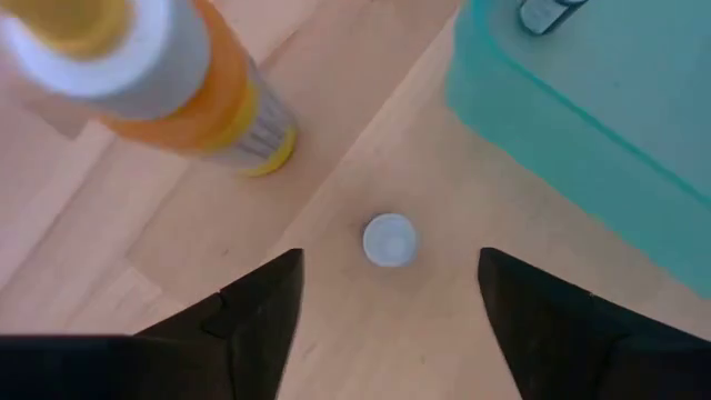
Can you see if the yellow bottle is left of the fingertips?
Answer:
Yes
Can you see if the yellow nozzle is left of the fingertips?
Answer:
Yes
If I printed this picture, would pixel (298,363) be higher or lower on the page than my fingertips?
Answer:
Lower
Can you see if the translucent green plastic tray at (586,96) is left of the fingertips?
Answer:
No
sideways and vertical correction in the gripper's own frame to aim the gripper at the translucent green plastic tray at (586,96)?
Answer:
8.5 cm right, then 4.7 cm up
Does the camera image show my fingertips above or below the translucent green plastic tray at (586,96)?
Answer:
Below
